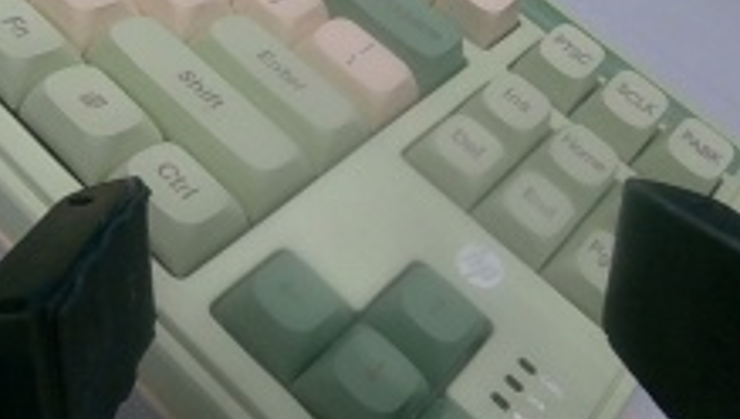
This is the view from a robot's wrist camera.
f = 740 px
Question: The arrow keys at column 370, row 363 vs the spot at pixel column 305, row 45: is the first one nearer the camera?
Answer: Yes

